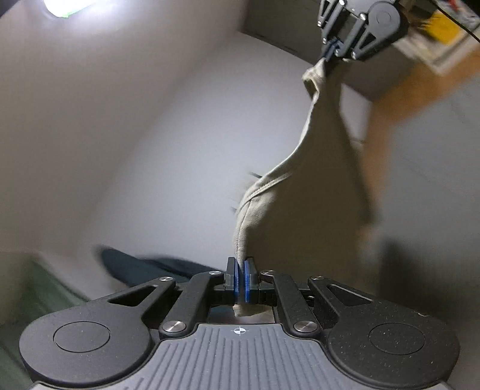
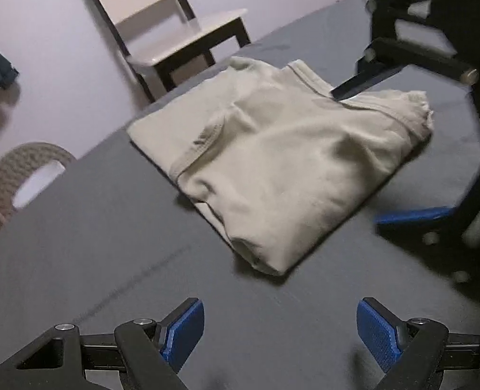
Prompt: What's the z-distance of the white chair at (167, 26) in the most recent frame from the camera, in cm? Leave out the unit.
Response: 152

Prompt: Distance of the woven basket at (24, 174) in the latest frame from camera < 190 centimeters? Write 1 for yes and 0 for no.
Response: 1

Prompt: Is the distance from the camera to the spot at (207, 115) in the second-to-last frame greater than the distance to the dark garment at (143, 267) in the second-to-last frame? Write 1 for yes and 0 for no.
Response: 1

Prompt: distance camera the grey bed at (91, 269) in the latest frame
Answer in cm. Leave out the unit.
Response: 34

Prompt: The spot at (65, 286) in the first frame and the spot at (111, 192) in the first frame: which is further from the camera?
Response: spot at (111, 192) in the first frame

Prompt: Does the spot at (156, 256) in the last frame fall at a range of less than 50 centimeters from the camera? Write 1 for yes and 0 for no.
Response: 1

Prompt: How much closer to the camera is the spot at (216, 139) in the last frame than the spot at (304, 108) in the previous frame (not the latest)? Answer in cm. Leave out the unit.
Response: 173

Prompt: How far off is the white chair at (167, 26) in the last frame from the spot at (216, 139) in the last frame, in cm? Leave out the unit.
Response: 142

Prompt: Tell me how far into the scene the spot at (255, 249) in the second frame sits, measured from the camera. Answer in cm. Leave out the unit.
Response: 25

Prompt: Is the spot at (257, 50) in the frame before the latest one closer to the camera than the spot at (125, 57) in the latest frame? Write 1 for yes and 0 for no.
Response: 0

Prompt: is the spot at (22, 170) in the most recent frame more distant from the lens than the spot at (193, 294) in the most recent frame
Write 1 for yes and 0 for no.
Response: 1

